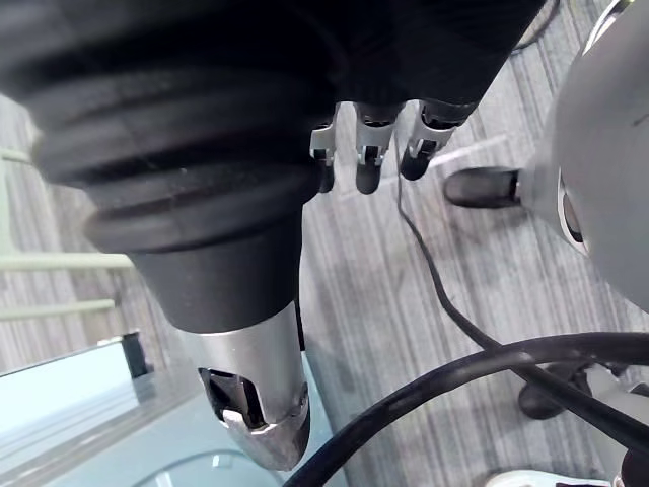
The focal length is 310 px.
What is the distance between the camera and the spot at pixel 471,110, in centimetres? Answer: Estimated at 10.8 centimetres.
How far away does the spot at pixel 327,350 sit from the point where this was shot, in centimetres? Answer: Depth: 65.0 centimetres.
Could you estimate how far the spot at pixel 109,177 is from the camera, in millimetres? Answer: Close to 47 millimetres.
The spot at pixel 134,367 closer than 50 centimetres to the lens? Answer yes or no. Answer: No.
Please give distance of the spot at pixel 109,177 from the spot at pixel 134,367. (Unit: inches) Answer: It comes to 36.6 inches.
